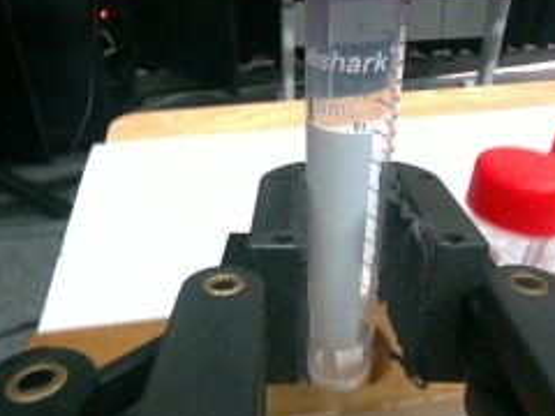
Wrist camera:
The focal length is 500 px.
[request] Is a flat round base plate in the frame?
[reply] no
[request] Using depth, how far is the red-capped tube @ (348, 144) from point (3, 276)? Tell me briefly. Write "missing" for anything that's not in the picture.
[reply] The actual distance between the red-capped tube @ (348, 144) and point (3, 276) is close to 1.306 m.
